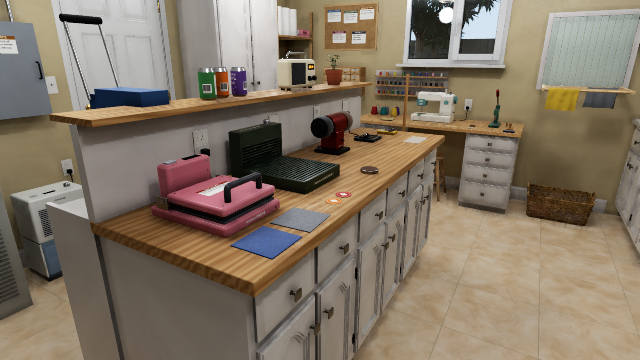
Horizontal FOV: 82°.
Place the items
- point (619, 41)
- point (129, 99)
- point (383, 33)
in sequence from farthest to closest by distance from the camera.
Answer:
point (383, 33)
point (619, 41)
point (129, 99)

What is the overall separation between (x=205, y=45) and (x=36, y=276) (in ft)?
7.062

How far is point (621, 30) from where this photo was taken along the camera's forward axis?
3.050m

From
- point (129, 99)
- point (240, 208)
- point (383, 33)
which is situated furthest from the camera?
point (383, 33)

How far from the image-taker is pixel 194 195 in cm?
110.2

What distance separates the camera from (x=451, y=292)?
7.478ft

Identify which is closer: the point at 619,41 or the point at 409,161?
the point at 409,161

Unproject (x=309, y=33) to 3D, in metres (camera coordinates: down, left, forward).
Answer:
(-1.756, 0.126, 4.398)

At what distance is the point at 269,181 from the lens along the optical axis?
4.653 ft

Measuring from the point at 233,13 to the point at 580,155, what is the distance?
343.4cm

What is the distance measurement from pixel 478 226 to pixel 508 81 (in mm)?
1485

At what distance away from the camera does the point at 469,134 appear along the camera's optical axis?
3327 millimetres

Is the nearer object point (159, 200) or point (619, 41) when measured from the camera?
point (159, 200)

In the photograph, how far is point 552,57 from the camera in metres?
3.333

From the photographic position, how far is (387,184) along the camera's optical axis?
1.527 meters

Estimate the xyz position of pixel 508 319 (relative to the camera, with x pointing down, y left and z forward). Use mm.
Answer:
(777, -1050, 2044)

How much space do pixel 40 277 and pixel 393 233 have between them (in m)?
2.315

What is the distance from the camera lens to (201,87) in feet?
4.612

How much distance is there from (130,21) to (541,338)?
3530 millimetres

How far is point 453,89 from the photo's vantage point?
3834 mm

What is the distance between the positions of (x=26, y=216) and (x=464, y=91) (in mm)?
3809

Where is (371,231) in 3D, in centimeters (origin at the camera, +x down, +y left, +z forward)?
(22.4, -22.4, 159.9)

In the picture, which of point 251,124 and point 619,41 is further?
point 619,41
